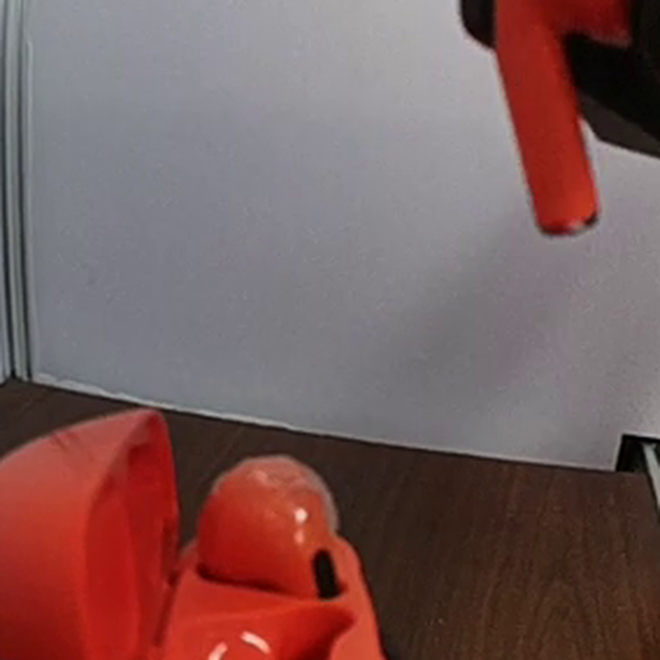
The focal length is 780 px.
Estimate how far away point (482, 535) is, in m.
0.580
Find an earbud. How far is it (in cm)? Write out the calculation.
Pixel: (266, 535)
Edges: (198, 526), (335, 526)
Span in the image = 335 − 198 = 137 px
Physical span ≈ 1.4 cm
Distance from the camera = focal length × physical span ÷ span in the image = 780 × 1.4 ÷ 137 = 8.0 cm
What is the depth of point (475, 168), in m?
0.738
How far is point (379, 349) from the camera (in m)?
0.802
